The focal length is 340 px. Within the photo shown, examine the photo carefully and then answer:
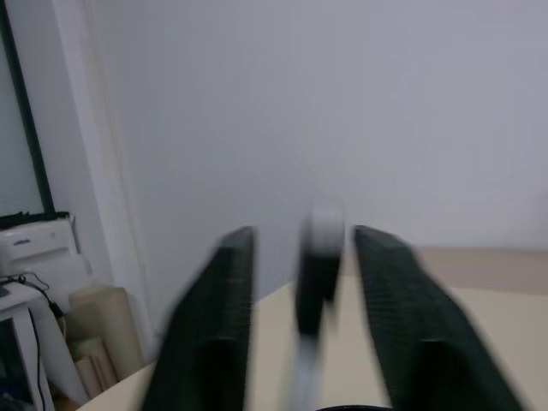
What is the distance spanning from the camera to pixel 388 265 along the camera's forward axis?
3.05 inches

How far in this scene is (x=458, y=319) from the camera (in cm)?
6.6

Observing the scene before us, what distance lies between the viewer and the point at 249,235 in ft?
0.35

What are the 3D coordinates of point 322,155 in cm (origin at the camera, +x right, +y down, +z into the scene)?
(11.7, -12.5, 81.9)

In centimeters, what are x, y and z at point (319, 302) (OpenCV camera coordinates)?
(1.2, 2.6, 9.1)

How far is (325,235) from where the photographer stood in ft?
0.30

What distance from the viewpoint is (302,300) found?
91mm

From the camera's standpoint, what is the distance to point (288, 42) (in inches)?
31.54

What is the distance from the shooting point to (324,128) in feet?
2.64

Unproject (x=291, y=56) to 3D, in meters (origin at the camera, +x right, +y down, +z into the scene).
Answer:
(0.042, -0.363, 0.805)

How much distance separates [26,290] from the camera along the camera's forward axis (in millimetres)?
950

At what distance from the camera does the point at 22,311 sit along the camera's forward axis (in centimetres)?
90.0
